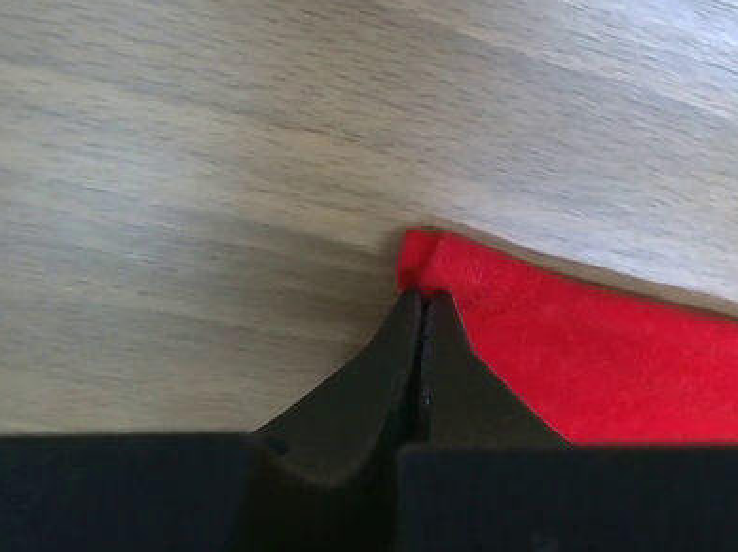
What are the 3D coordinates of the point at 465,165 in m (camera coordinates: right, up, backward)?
(0.019, 0.022, -0.144)

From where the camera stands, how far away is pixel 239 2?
130 millimetres

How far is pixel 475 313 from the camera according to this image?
0.156 meters

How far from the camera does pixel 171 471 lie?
0.035 m

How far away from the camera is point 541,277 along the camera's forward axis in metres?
0.153

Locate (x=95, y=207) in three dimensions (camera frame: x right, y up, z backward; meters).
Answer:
(-0.050, 0.013, -0.144)

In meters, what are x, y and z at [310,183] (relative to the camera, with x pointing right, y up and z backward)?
(-0.011, 0.018, -0.144)

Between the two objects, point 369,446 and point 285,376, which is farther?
point 285,376

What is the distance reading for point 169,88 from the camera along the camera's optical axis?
136 millimetres

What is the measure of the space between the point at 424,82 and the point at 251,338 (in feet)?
0.205

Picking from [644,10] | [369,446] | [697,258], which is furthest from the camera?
[697,258]

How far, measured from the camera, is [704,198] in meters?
0.149

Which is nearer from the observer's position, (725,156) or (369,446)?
(369,446)

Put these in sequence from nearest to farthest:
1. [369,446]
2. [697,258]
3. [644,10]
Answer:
[369,446]
[644,10]
[697,258]

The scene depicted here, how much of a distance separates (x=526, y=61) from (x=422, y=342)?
0.058 m

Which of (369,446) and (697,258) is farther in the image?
(697,258)

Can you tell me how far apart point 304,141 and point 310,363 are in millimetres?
47

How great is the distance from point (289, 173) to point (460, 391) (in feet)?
0.215

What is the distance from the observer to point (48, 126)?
0.138 m

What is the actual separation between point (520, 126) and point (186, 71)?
0.206 ft

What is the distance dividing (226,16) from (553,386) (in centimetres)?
10.2

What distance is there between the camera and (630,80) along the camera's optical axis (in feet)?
0.455

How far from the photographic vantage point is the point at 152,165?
0.464 feet
